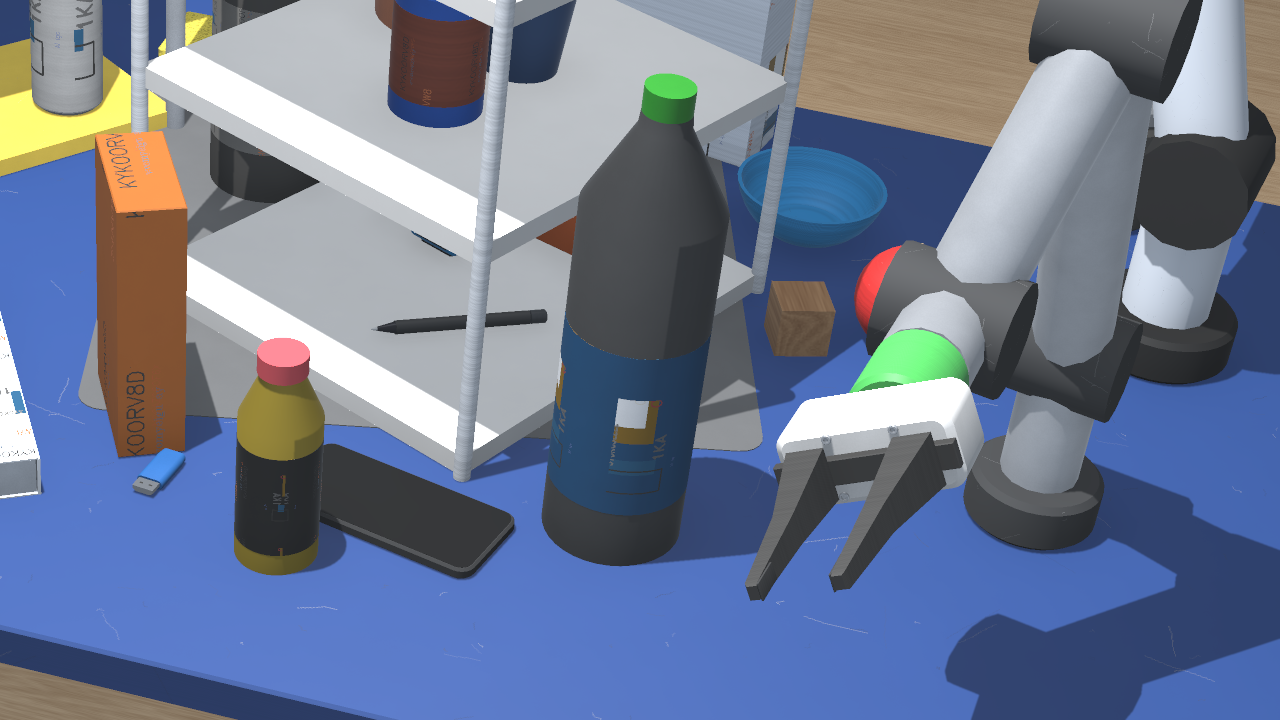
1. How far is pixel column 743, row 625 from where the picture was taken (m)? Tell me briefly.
Roughly 1.45 meters.
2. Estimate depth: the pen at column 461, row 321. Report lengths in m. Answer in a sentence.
It's about 1.65 meters away.
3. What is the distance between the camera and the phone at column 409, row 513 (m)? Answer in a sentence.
That's 1.49 meters.
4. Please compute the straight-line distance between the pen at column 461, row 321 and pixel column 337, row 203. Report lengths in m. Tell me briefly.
Just about 0.18 meters.
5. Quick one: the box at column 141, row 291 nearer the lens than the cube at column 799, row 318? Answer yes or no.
Yes.
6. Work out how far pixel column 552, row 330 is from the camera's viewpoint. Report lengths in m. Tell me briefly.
1.66 meters, roughly.
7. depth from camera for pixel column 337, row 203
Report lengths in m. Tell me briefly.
Close to 1.77 meters.
